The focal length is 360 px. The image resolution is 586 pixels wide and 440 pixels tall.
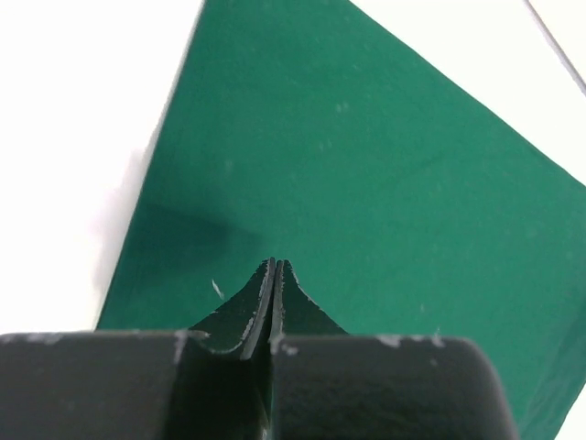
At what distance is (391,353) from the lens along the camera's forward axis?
32 millimetres

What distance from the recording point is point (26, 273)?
130 millimetres

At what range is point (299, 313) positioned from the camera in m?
0.088

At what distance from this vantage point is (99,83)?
0.402ft

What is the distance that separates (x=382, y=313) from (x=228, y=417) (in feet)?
0.625

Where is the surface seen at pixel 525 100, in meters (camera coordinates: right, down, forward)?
(0.156, -0.082, 0.237)

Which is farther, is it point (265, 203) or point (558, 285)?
point (558, 285)

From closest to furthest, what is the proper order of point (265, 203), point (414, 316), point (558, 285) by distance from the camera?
point (265, 203), point (414, 316), point (558, 285)

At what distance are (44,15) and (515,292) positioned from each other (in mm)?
356

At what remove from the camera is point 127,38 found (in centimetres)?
12.2

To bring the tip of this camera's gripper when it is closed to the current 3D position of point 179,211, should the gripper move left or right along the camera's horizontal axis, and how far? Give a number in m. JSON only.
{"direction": "left", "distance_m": 0.041}

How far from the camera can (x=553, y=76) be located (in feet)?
0.798

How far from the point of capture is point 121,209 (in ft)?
0.455

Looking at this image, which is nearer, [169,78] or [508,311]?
[169,78]

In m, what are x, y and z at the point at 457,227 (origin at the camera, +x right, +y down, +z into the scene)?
(0.111, 0.002, 0.240)

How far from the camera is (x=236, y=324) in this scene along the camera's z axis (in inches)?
3.22

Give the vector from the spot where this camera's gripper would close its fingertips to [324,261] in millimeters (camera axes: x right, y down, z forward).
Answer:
(23, 3, 45)

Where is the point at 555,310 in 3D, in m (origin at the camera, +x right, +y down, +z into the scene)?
(0.265, 0.086, 0.357)

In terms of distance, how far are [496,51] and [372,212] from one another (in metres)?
0.123

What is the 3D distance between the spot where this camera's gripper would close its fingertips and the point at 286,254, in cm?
3.2

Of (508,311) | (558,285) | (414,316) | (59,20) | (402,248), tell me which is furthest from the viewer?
(558,285)

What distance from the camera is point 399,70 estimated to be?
0.179 metres

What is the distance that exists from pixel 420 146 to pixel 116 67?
0.155 m

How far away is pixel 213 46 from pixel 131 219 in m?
0.074

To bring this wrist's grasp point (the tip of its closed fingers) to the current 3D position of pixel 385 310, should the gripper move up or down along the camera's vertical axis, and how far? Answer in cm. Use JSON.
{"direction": "down", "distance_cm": 3.8}

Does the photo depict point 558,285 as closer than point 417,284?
No

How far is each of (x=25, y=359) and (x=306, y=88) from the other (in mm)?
149
